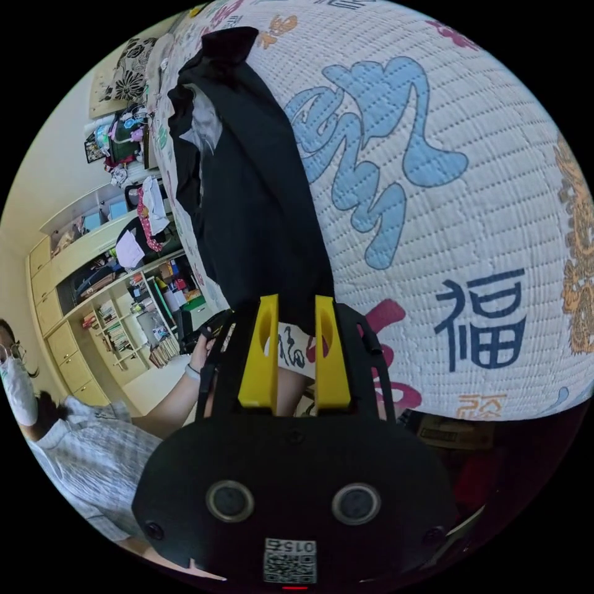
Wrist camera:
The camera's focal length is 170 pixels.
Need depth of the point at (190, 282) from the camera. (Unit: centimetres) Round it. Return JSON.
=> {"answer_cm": 223}
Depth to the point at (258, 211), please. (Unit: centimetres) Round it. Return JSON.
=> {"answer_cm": 15}
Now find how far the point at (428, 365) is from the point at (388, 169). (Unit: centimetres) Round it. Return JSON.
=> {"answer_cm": 16}
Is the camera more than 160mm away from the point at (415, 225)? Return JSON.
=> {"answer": false}
